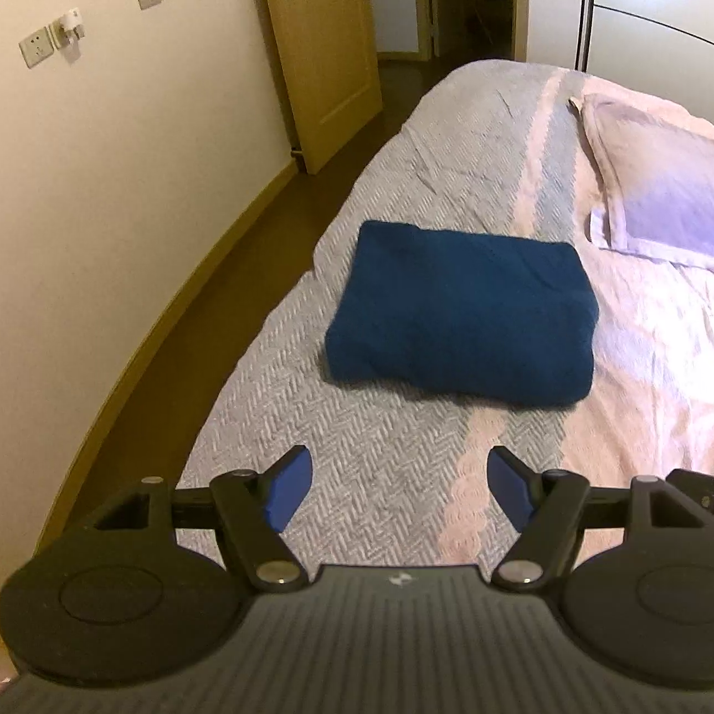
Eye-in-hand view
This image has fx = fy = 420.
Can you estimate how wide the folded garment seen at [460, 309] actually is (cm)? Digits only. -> 29.8
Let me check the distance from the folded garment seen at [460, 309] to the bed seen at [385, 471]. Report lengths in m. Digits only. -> 0.192
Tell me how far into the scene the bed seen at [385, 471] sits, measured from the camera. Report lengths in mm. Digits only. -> 389
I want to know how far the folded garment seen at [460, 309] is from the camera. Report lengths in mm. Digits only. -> 453
